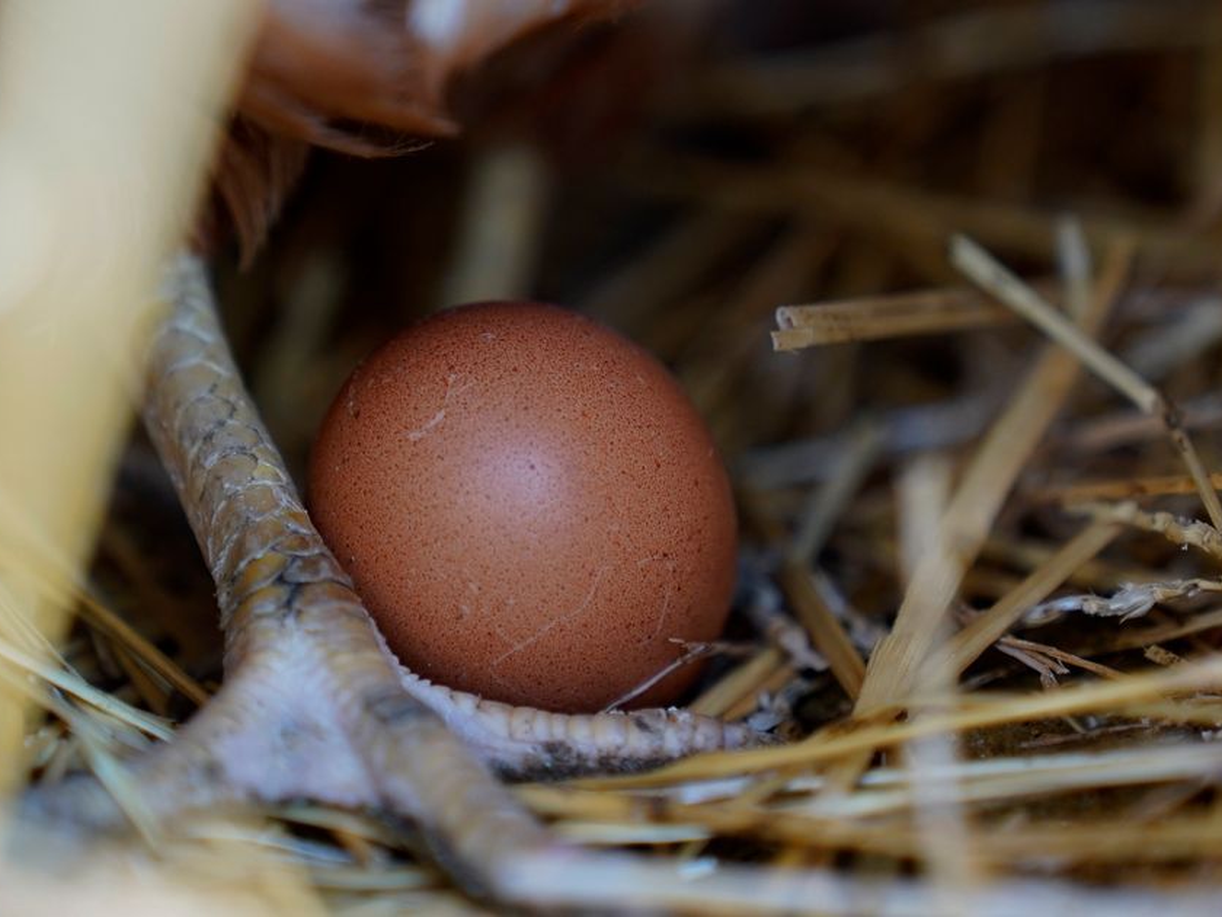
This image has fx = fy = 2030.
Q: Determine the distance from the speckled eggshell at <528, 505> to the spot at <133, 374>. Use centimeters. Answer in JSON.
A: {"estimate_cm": 5.6}
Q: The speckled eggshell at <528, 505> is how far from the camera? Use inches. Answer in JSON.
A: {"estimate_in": 8.1}
